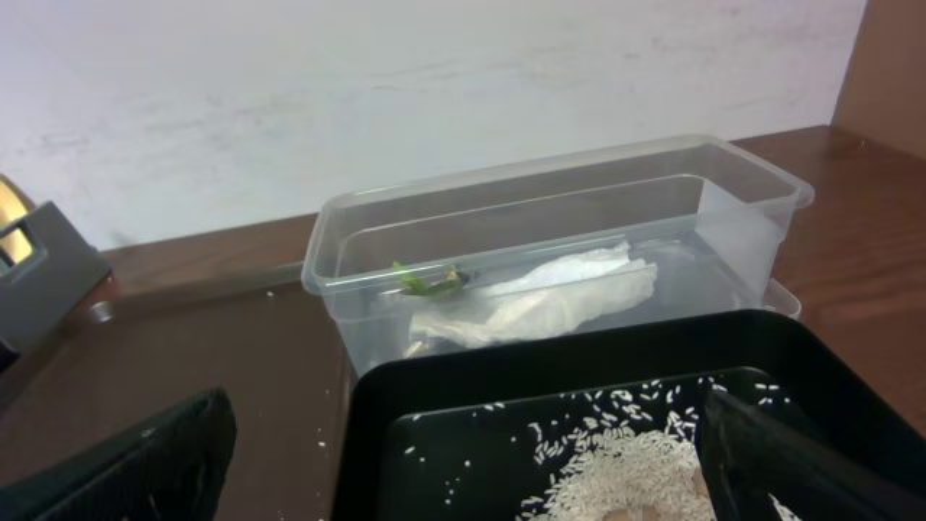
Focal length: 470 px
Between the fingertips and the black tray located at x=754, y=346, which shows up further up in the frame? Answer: the black tray located at x=754, y=346
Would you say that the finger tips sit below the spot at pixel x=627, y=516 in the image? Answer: no
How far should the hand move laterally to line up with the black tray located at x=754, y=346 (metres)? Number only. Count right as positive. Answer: 0.186
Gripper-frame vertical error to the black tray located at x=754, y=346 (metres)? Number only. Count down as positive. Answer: 0.102
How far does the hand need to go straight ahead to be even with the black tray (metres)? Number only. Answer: 0.174
